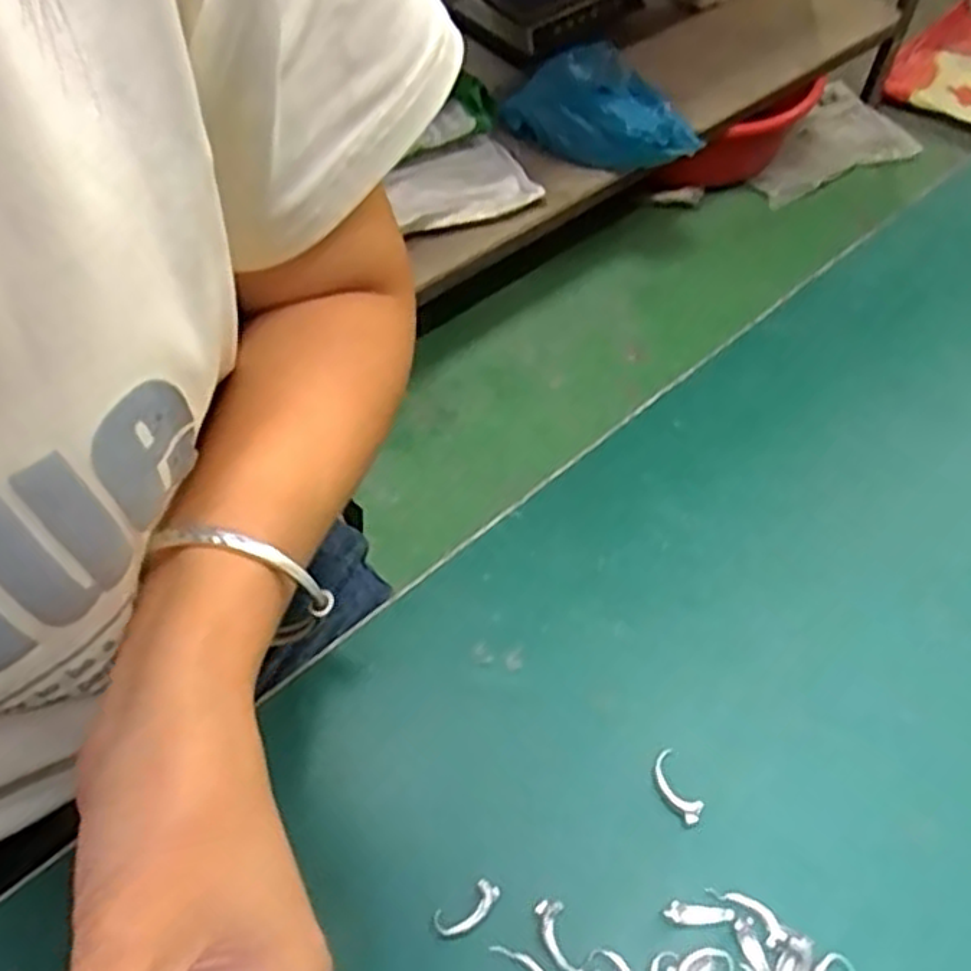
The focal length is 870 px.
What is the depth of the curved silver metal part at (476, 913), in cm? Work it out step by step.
Endpoints: (436, 933), (499, 887)
Physical span ≈ 2.4 cm
Span in pixels = √((499 − 436)² + (933 − 887)²) = 78 px
Depth = focal length × physical span / span in pixels = 870 × 2.4 / 78 = 26.8 cm
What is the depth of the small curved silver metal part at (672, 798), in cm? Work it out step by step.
Endpoints: (656, 757), (697, 824)
Physical span ≈ 2.6 cm
Span in pixels = √((697 − 656)² + (824 − 757)²) = 79 px
Depth = focal length × physical span / span in pixels = 870 × 2.6 / 79 = 28.6 cm
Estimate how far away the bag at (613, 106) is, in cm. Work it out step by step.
Endpoints: (547, 61), (657, 167)
Physical span ≈ 23.2 cm
Span in pixels = √((657 − 547)² + (167 − 61)²) = 153 px
Depth = focal length × physical span / span in pixels = 870 × 23.2 / 153 = 131.9 cm
